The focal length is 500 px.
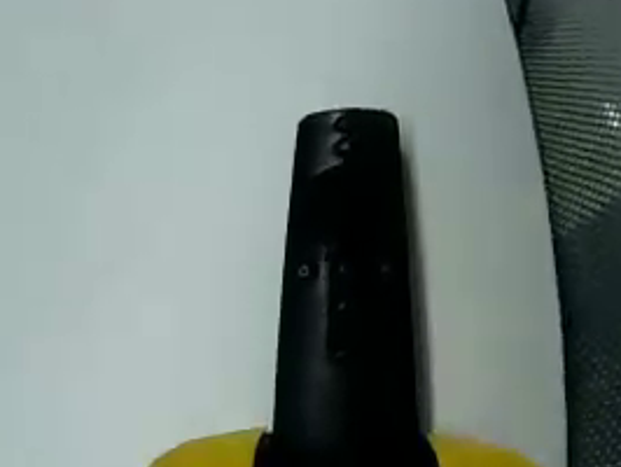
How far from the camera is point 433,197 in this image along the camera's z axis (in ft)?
0.554

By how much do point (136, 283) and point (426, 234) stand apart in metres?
0.099

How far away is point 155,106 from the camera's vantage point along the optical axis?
0.678ft

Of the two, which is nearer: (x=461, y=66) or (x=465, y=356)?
(x=465, y=356)

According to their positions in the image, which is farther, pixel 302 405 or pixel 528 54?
pixel 528 54

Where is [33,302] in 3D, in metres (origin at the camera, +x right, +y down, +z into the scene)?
(-0.100, 0.027, 0.158)

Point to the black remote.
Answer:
[346, 314]

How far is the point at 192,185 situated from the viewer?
0.592 feet

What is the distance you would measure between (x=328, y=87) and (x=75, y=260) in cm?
12.4

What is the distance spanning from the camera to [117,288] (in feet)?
0.522

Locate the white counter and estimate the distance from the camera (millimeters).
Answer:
(22, 220), 178 millimeters

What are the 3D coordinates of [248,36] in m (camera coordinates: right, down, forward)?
(-0.032, -0.097, 0.230)

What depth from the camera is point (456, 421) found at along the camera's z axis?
0.127m

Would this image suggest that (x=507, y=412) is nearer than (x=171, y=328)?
Yes

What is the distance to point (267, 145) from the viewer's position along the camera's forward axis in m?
0.188

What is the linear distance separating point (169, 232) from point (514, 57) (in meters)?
0.170

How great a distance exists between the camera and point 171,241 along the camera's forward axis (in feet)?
0.550

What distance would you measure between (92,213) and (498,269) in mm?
148

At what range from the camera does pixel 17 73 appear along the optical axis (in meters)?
0.234
